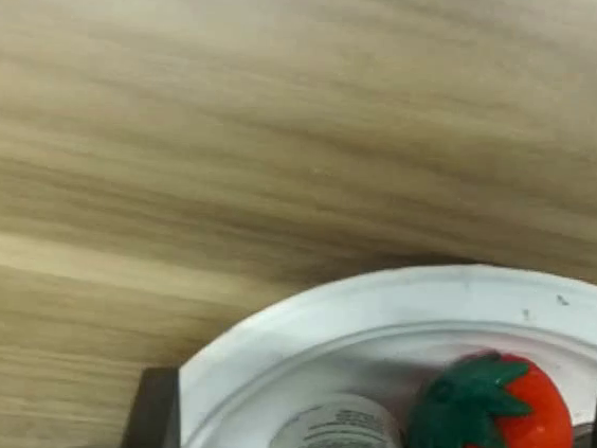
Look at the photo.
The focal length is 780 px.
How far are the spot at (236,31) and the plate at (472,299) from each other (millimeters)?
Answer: 98 mm
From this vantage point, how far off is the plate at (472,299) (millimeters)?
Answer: 215 mm
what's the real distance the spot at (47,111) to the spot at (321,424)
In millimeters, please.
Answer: 122 mm
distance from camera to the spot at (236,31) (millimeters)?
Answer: 217 mm
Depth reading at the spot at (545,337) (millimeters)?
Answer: 226 mm
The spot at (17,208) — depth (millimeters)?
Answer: 231 mm
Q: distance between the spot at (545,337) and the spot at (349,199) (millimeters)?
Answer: 69 mm
